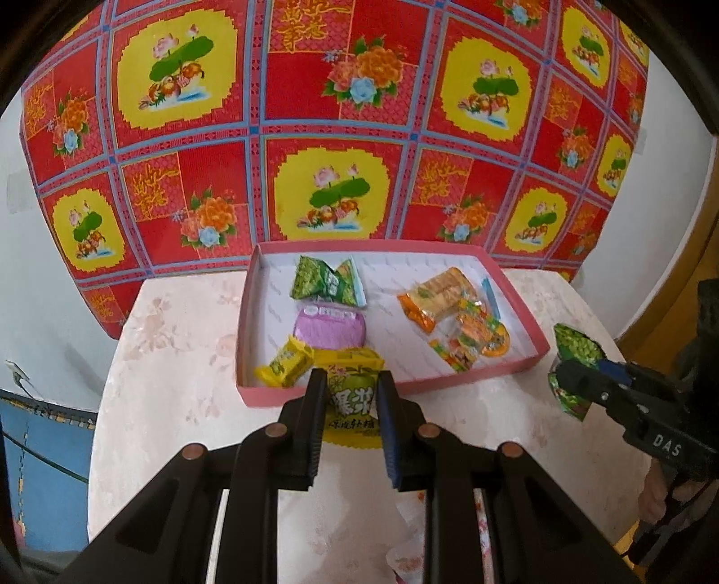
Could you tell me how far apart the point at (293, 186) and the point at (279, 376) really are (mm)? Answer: 174 mm
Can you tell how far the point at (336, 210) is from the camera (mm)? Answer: 272 mm
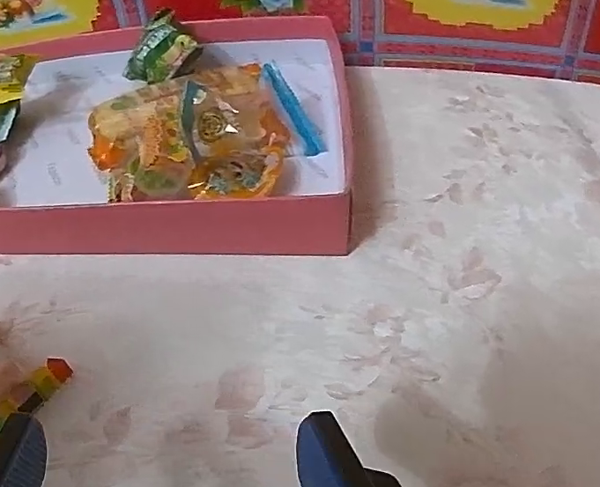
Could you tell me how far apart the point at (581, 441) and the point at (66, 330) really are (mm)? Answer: 195 mm
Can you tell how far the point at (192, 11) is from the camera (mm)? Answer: 316 mm
